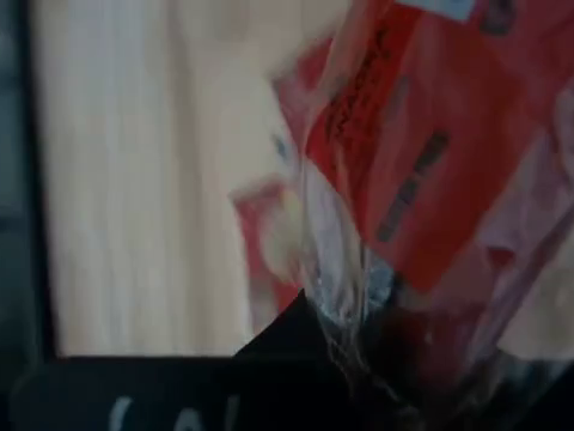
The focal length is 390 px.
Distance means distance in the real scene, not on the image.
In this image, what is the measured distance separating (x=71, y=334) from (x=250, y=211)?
0.951 feet

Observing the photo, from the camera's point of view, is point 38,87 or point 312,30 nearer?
point 312,30

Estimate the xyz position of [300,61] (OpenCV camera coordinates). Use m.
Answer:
(0.010, -0.109, 0.275)

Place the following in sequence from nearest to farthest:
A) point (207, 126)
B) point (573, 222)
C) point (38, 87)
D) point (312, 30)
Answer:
point (573, 222) → point (312, 30) → point (207, 126) → point (38, 87)

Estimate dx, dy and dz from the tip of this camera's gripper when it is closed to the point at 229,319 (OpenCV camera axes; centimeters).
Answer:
(-6.4, 6.1, 19.9)

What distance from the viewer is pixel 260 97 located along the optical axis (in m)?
0.296

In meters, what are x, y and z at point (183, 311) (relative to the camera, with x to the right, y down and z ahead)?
(-0.087, 0.082, 0.338)

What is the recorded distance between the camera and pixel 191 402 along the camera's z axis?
3.5 centimetres

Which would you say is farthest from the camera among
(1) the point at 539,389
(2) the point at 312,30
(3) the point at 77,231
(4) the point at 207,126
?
(3) the point at 77,231

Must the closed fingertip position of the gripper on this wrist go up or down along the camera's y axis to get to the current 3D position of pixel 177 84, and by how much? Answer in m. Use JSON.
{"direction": "up", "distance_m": 0.137}

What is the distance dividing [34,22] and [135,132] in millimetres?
278

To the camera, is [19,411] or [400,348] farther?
[400,348]

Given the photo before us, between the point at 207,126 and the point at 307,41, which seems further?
the point at 207,126

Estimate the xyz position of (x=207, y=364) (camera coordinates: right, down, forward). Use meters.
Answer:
(-0.007, 0.014, 0.036)

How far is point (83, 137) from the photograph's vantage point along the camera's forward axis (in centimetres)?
44.9

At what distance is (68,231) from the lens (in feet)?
1.506

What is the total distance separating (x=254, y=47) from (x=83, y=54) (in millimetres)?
261

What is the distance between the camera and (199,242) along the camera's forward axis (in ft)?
1.082

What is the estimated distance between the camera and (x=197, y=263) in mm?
330

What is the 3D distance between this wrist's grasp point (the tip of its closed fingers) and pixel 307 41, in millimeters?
217

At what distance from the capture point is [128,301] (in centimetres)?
38.5

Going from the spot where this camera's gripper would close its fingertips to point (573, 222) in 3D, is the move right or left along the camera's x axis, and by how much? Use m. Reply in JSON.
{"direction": "right", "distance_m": 0.120}

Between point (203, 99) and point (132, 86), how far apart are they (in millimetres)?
108

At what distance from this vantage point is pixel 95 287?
0.420 meters

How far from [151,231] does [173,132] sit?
9.3 centimetres

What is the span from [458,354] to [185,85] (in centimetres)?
34.1

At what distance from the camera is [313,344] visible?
0.206 feet
